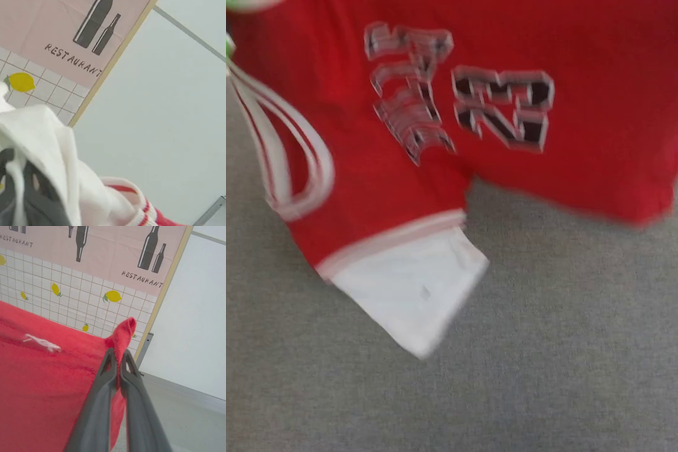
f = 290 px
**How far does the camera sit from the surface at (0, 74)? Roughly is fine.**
66 centimetres.

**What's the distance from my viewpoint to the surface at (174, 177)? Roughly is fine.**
144 centimetres.

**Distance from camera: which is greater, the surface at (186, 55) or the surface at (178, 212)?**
The surface at (178, 212).

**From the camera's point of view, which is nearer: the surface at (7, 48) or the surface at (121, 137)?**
The surface at (7, 48).

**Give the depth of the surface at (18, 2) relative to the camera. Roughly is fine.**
61 centimetres.

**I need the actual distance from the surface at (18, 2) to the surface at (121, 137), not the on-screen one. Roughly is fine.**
69 centimetres.

